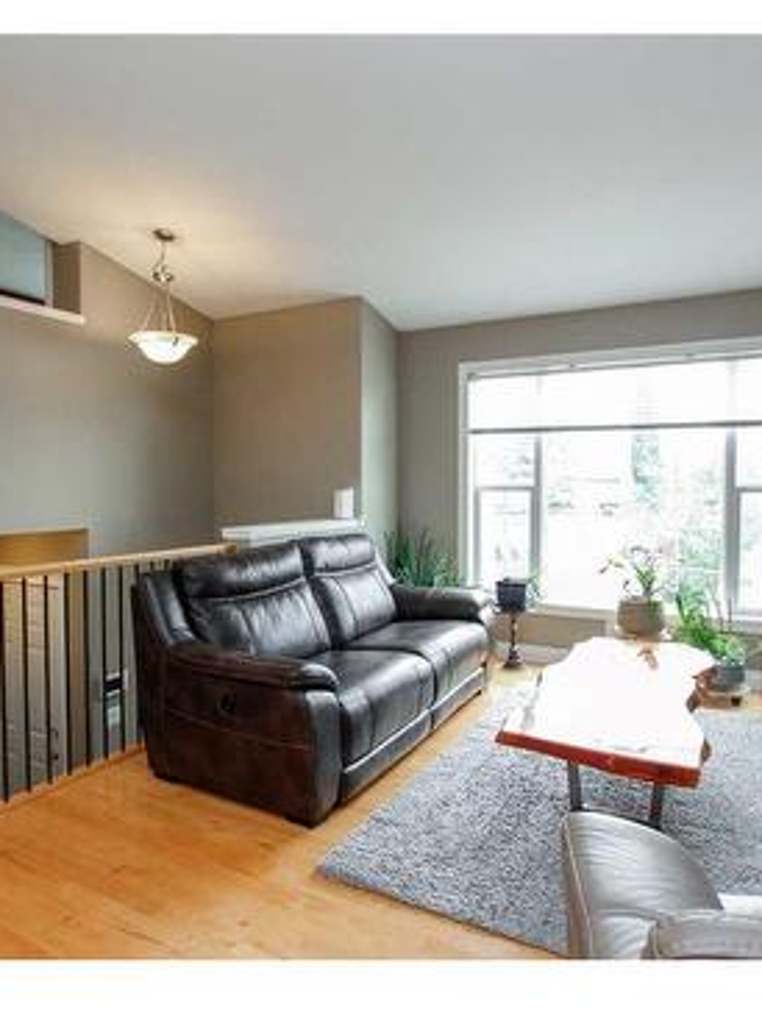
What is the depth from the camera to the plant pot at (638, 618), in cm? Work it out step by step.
Edges: (616, 618), (665, 618)
Physical size parallel to the image plane ≈ 30.7 cm
Size in the image = 665 - 616 = 49 px
Focal length ≈ 650 px
Depth = focal length × physical size / size in the image = 650 × 30.7 / 49 = 407.2 cm
